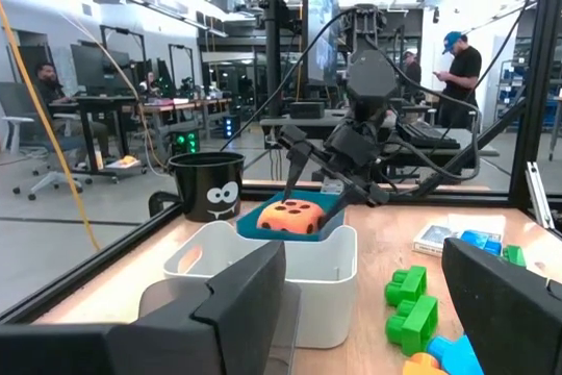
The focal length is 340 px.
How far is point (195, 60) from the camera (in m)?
4.405
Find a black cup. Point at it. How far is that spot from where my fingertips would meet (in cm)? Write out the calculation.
Where the fingertips would meet: at (361, 250), depth ≈ 11.0 cm
Black cup: at (206, 172), depth ≈ 55.0 cm
Ahead = object depth − fingertip depth = 55.0 − 11.0 = 44.0 cm
Right of the fingertips ≈ -21.2 cm
Down from the fingertips ≈ -5.0 cm
Distance = √(ahead² + right² + down²) = √(44.0² + (-21.2)² + (-5.0)²) = 49.1 cm
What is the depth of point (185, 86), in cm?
428.3
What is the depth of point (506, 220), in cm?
68.7
